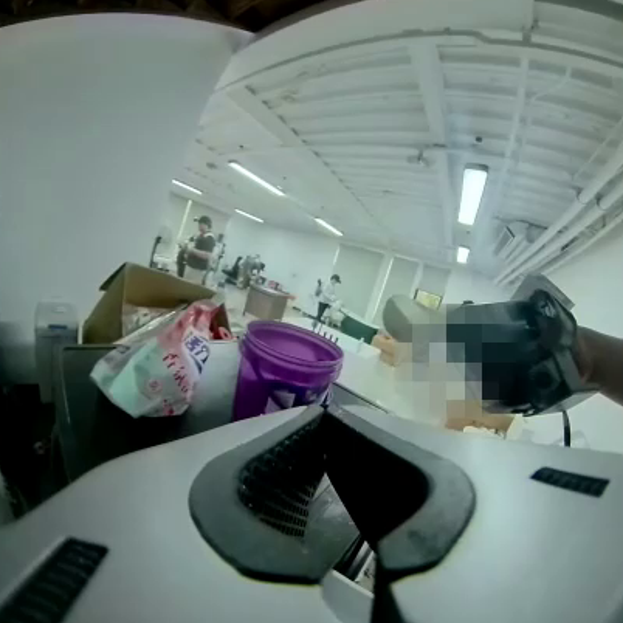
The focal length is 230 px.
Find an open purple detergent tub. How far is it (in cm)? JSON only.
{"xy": [285, 363], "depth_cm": 29.3}
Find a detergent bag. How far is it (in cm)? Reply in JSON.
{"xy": [161, 357], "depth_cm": 29.3}
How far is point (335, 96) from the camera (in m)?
1.665
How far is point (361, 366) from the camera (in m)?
2.880
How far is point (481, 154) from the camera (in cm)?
149.7
